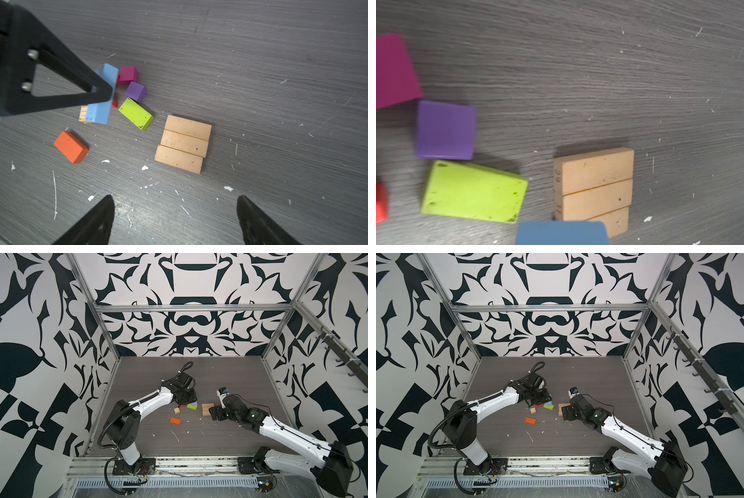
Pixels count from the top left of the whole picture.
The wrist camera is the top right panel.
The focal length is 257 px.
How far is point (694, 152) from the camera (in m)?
0.30
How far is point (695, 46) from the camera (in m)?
0.27
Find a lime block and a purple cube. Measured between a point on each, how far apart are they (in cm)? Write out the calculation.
Lime block: at (473, 192), depth ~ 15.8 cm
Purple cube: at (445, 129), depth ~ 14.2 cm
Gap in the image plane ~ 3.6 cm
Depth gap = 15.8 - 14.2 = 1.6 cm
Straight-line distance = sqrt(gap in the image plane**2 + depth gap**2) = sqrt(3.6**2 + 1.6**2) = 3.9 cm
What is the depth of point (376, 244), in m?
0.15
